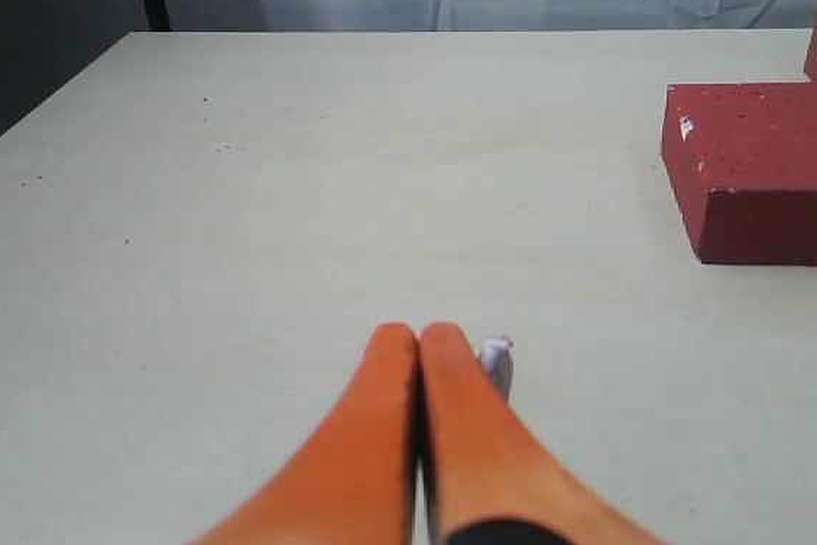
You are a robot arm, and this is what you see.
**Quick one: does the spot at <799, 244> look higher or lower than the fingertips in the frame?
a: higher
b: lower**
a

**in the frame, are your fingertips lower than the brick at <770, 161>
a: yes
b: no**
a

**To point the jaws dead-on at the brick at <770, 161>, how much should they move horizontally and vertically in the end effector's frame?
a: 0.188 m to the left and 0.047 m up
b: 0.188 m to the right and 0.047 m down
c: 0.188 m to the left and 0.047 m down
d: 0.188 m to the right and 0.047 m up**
b

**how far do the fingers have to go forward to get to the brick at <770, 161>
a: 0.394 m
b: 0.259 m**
b

